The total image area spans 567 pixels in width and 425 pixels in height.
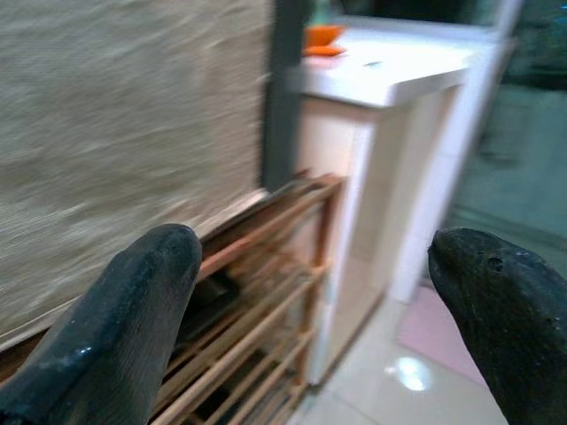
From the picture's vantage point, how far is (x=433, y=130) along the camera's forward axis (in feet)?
3.03

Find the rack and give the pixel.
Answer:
(267, 240)

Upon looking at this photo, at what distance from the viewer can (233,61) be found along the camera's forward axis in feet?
1.05

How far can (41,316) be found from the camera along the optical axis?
0.792 feet

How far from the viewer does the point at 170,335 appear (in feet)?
0.27

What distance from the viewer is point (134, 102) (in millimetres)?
251

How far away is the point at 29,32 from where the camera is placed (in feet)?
0.63

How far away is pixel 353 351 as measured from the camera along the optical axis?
3.333 ft

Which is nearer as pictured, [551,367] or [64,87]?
[551,367]

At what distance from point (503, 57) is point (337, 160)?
25.41 inches

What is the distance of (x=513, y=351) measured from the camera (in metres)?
0.07

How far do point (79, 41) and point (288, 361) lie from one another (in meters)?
0.66

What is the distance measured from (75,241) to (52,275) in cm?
2.6

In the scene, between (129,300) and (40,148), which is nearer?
(129,300)

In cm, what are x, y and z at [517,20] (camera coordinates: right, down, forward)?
(57.7, -45.9, 87.7)

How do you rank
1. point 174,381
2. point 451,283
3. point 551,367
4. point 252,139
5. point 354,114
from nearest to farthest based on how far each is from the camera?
point 551,367
point 451,283
point 252,139
point 174,381
point 354,114

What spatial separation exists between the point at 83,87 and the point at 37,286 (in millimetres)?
133

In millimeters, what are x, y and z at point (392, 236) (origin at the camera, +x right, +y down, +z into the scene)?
(293, 78, 955)
